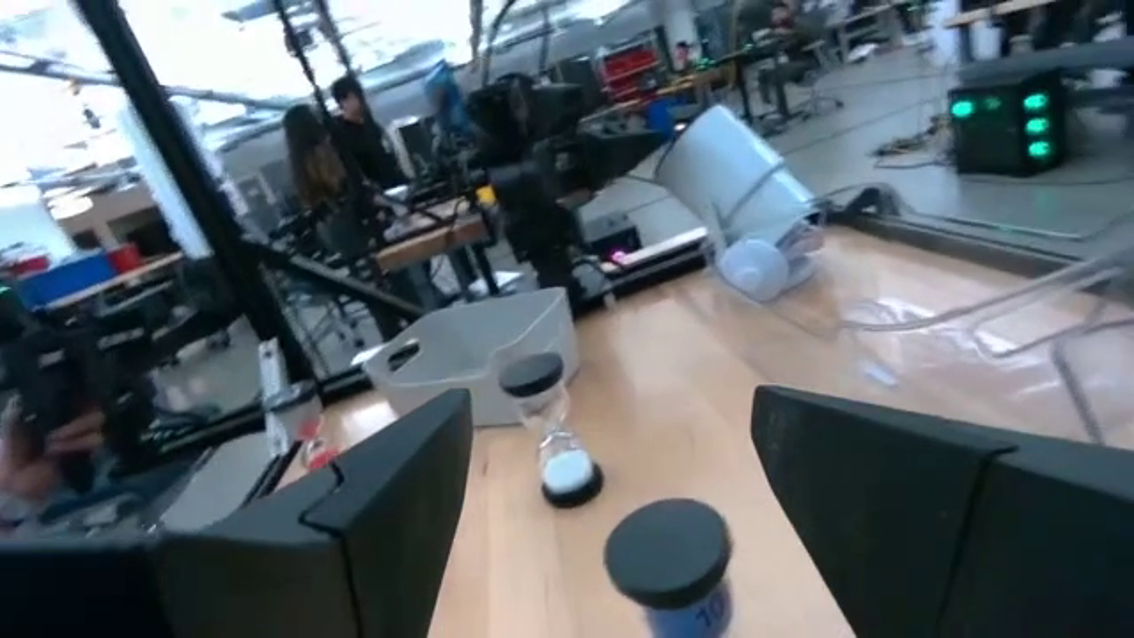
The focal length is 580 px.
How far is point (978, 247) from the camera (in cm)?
52.3
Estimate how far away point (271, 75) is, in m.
3.621
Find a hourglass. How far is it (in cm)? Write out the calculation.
Pixel: (665, 559)
Opposite edges: (606, 567), (727, 567)
Apparent span = 727 − 606 = 121 px
Real span ≈ 4.1 cm
Depth = focal length × real span ÷ apparent span = 580 × 4.1 ÷ 121 = 19.7 cm
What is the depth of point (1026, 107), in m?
2.938
